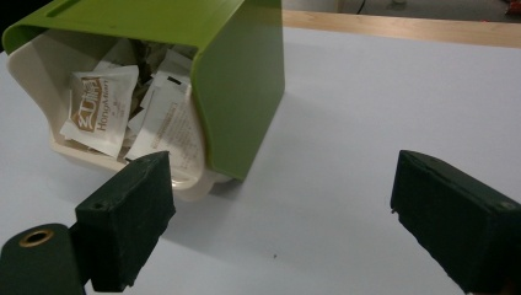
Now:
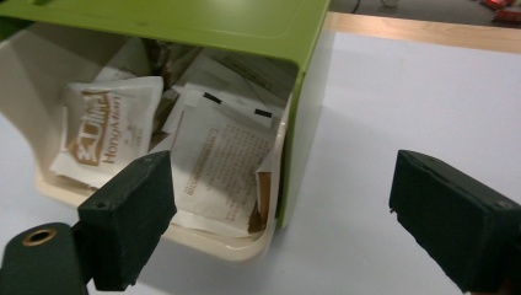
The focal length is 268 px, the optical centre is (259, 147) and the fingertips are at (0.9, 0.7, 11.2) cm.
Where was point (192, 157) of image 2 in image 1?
[157, 123]
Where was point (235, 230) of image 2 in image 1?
[187, 175]
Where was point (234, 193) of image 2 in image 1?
[187, 149]
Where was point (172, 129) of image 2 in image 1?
[146, 104]
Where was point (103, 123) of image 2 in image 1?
[97, 100]
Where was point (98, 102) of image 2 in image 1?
[93, 85]
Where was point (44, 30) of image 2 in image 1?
[54, 33]
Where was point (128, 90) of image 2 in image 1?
[115, 76]
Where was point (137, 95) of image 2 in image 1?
[120, 79]
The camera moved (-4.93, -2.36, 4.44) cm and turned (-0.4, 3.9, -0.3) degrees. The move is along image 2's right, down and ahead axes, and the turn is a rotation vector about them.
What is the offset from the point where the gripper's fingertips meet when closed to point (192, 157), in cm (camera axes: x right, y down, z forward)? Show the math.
Same point in image 1: (157, 123)
Lens distortion: small
Corrected for the turn = (157, 123) rotated by (0.4, -3.9, 0.3) degrees = (136, 120)
Disparity in x = 136 - 192 = -56 px
Pixels from centre = 136 - 259 = -123 px
Depth = (focal length * move right - pixels from centre * move ahead) / disparity = (268 * (-4.93) - (-123) * 4.44) / (-56) = (-1321.24 - (-546.12)) / (-56) = -775.12 / (-56) = 13.8 cm
Right of the camera = (x - centre x) * depth / focal length = (192 - 259) * 13.8 / 268 = -3.5 cm
Down from the camera = (y - centre y) * depth / focal length = (157 - 147) * 13.8 / 268 = 0.5 cm
From the fingertips = (right, down, depth) - fingertips = (-3.5, 0.5, 13.8) - (0.9, 0.7, 11.2) = (-4.4, -0.2, 2.6) cm
Is that point where the fingertips would close? no
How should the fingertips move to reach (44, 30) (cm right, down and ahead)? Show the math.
Same point in image 1: (54, 33)
Lens distortion: small, but the shift is too small to rely on once the turn is undone
Depth by eye: about 12.8 cm
Right of the camera: about -10.4 cm
Down from the camera: about -5.7 cm
From the fingertips = (right, down, depth) - fingertips = (-10.4, -5.7, 12.8) - (0.9, 0.7, 11.2) = (-11.3, -6.4, 1.6) cm
Is that point where the fingertips would close? no
